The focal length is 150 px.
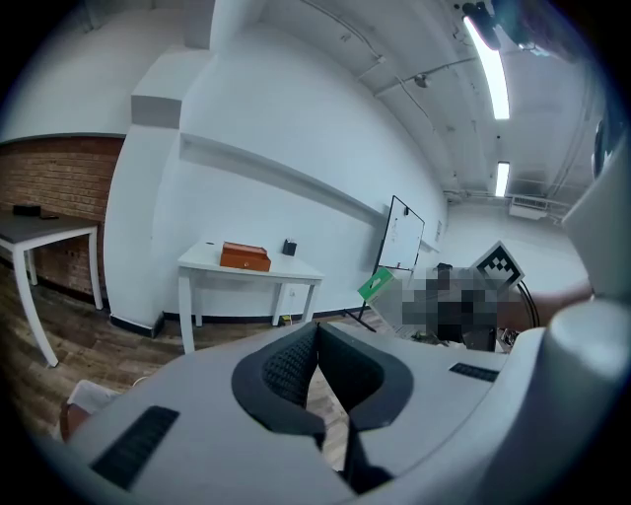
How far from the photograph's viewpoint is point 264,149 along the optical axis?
108.1 cm

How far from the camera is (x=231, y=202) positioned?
118.2 centimetres

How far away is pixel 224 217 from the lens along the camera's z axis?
3.855 feet

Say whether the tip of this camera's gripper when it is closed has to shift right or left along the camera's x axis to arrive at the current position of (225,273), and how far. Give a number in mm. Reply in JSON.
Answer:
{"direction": "left", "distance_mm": 486}

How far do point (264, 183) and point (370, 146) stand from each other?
4.917 feet

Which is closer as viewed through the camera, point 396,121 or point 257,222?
point 257,222

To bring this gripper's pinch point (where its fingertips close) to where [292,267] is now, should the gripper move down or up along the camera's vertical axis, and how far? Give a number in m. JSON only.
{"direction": "down", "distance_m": 0.062}

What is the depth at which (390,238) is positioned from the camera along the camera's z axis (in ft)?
6.53

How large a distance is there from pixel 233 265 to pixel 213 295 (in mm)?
848

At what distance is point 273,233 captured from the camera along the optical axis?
1448 mm

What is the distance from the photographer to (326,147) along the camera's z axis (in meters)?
1.39

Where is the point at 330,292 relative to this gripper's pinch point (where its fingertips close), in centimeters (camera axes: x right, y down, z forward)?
(18.0, 51.5, 190.8)

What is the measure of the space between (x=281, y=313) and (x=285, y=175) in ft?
5.02

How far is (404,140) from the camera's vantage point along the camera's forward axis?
83.37 inches

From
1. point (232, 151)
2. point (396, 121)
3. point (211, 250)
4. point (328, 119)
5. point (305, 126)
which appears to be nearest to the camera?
point (211, 250)

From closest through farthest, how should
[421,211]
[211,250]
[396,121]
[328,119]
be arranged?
[211,250] → [328,119] → [396,121] → [421,211]

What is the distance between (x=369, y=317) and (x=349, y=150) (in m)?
2.45

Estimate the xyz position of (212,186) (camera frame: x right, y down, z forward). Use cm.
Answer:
(-90.0, -55.7, 106.6)

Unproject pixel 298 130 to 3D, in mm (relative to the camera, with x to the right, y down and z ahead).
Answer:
(-182, -1164, 1194)

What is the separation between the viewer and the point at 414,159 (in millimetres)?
2375

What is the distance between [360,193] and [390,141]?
4.073 feet

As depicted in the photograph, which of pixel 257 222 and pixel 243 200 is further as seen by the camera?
pixel 257 222

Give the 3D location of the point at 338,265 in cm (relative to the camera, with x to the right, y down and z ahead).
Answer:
(29.1, 19.3, 199.7)

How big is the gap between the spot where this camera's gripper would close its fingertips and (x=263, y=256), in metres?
0.87

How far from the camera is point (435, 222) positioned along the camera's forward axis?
11.299ft

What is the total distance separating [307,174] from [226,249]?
3.315 feet

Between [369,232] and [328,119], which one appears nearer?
[328,119]
